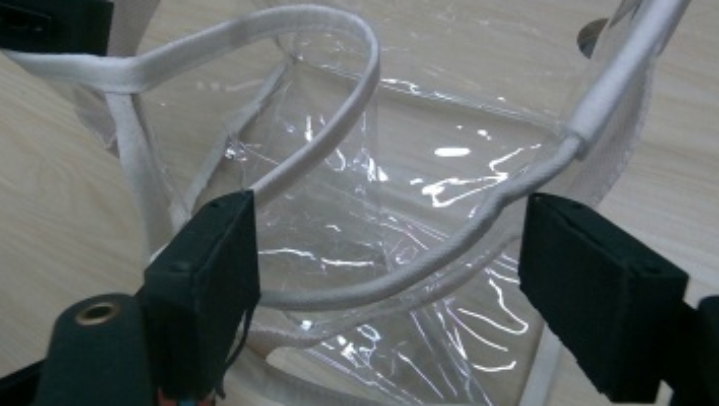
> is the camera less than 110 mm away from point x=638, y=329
yep
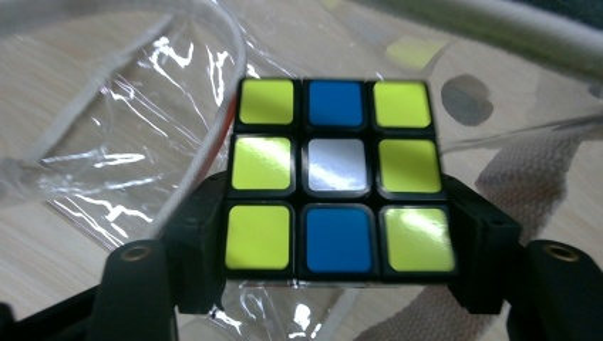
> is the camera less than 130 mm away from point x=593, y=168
nope
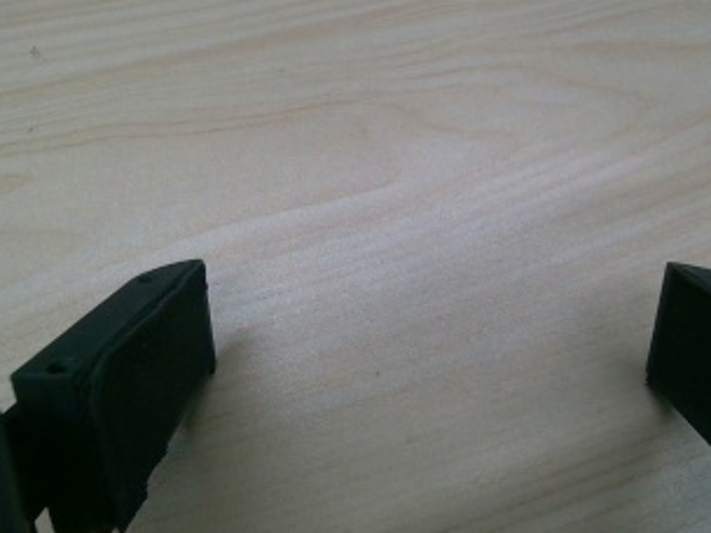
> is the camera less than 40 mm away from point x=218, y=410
nope
